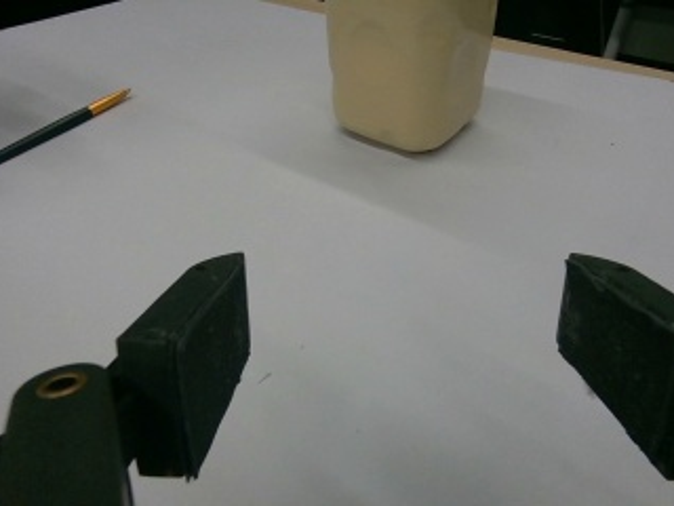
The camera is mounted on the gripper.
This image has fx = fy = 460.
Check whether the camera can see a brush. Reply YES or NO. Answer: YES
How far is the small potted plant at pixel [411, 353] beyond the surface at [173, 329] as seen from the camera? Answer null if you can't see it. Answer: null
Estimate how far from the lens the surface at [154, 266] is. Answer: 22.6 centimetres
Give the pixel coordinates of the cup. Answer null if you can't see it. Answer: [411, 68]
Which one is farther, camera-wise: the surface at [159, 342] or the surface at [161, 30]? Answer: The surface at [161, 30]
